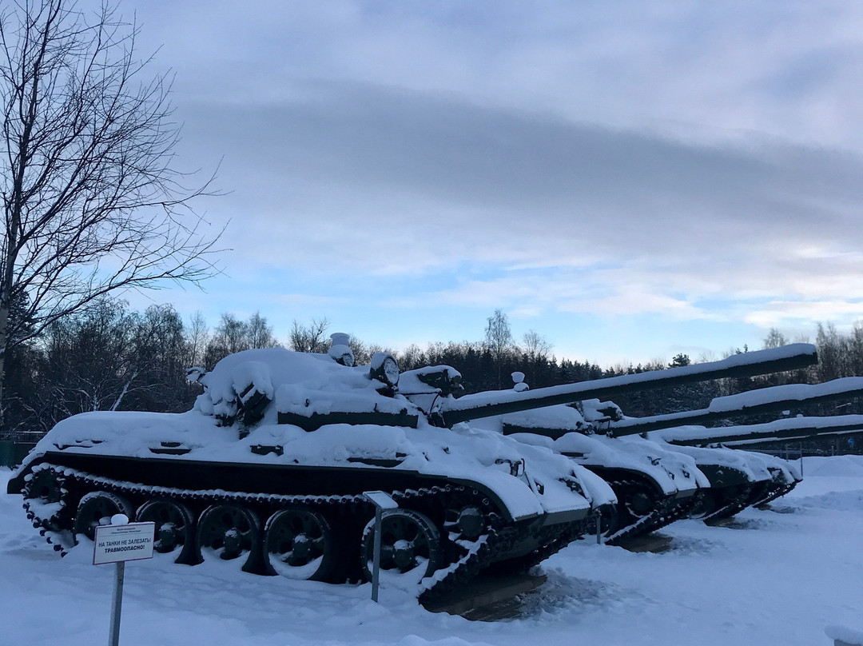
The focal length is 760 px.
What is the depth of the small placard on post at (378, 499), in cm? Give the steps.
Edges: (363, 492), (397, 507)
Physical size ≈ 36.7 cm
Size in pixels = sqrt((397 - 363)^2 + (507 - 492)^2) = 37 px
Distance = focal length * physical size / size in pixels = 760 * 36.7 / 37 = 753.8 cm
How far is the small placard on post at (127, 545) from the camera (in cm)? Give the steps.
Edges: (94, 545), (153, 539)
Physical size ≈ 37.5 cm
Size in pixels = sqrt((153 - 94)^2 + (545 - 539)^2) = 59 px
Distance = focal length * physical size / size in pixels = 760 * 37.5 / 59 = 483.1 cm
